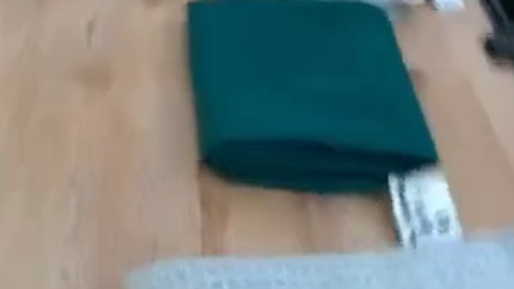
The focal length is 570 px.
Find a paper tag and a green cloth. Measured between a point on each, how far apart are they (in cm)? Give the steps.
Paper tag: at (426, 211), depth ≈ 28.3 cm
Green cloth: at (312, 127), depth ≈ 26.7 cm
Gap across the image ≈ 7.2 cm
Depth gap = 28.3 - 26.7 = 1.6 cm
Total distance = sqrt(gap across the image^2 + depth gap^2) = sqrt(7.2^2 + 1.6^2) = 7.4 cm
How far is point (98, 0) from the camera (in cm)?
33.5
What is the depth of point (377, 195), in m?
0.288
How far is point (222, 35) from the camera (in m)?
0.306
